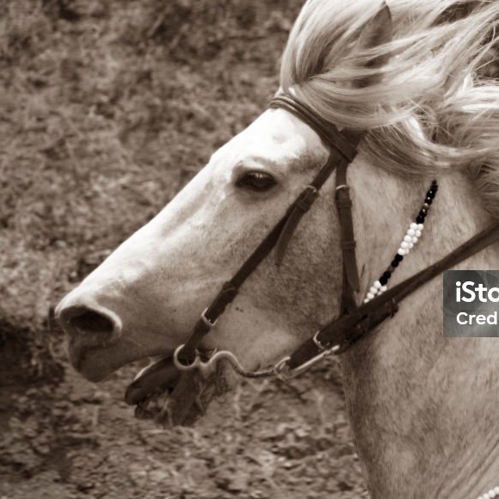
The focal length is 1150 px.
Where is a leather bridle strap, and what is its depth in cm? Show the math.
Position in the image: (291, 222)
Edges: (185, 365), (354, 132)
Span in the image = √((354 - 185)² + (365 - 132)²) = 288 px
Actual span ≈ 39.0 cm
Depth = focal length × actual span / span in the image = 1150 × 39.0 / 288 = 155.7 cm
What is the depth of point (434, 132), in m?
1.646
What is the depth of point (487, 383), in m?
1.568
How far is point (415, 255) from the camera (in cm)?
158.5
